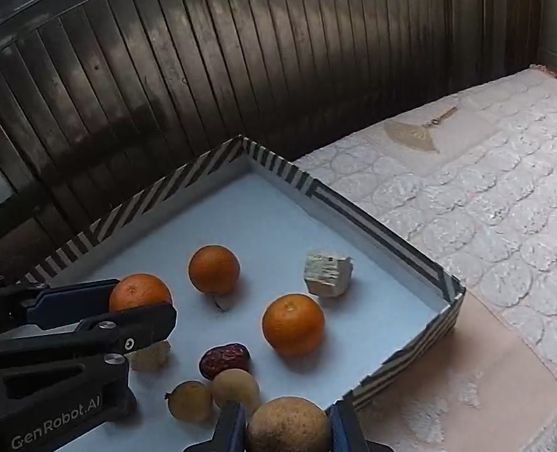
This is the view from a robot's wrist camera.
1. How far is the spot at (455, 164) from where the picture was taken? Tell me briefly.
Roughly 12.3 in from the viewpoint.
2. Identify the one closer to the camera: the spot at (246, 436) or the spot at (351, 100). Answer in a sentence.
The closer one is the spot at (246, 436).
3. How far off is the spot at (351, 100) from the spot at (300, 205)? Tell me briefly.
Estimated: 11.0 in.
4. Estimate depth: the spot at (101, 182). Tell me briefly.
Approximately 14.6 in.
